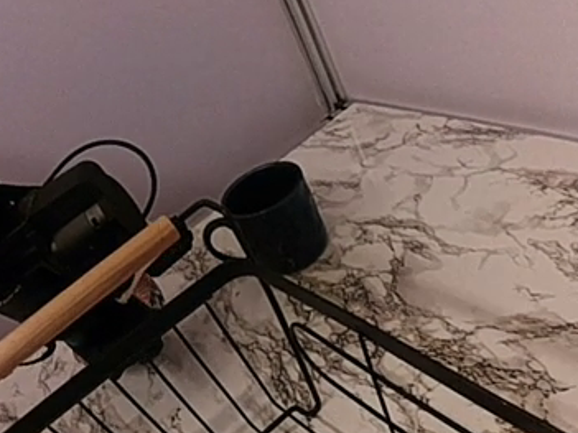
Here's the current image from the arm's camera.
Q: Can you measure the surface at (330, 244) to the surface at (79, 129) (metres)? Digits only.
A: 0.357
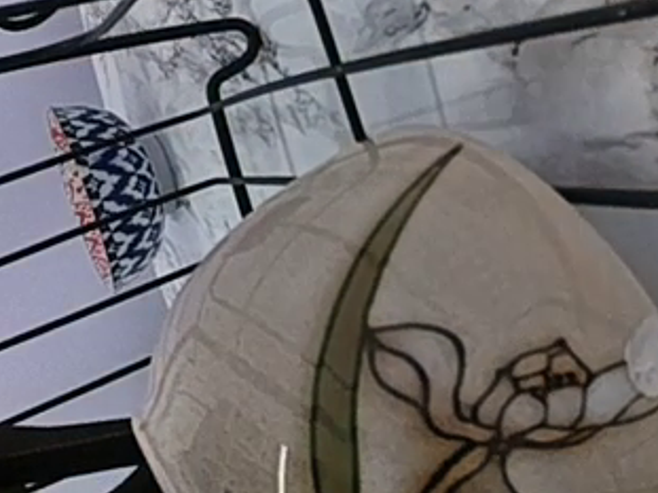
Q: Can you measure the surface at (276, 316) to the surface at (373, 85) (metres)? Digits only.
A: 0.103
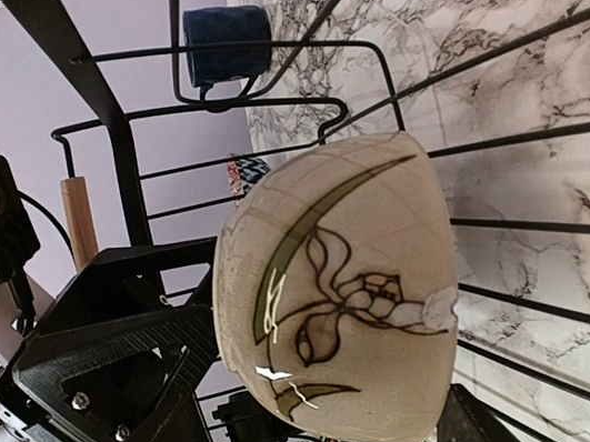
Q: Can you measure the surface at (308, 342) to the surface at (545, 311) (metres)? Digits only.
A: 0.096
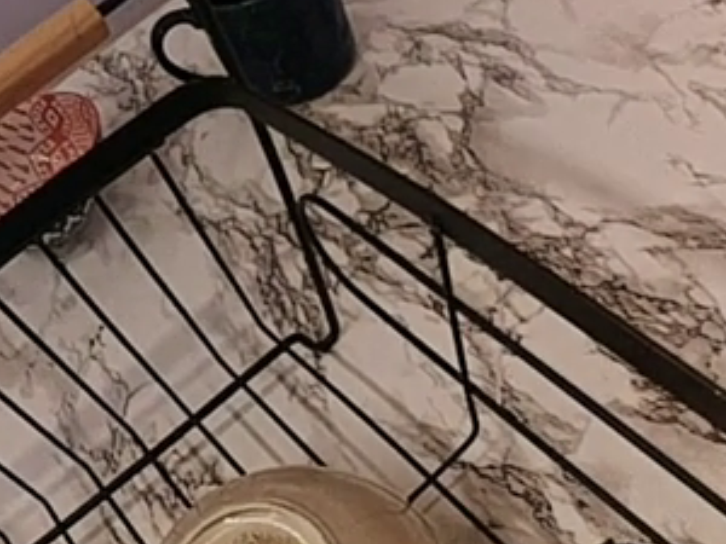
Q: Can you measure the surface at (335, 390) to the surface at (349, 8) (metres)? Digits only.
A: 0.308
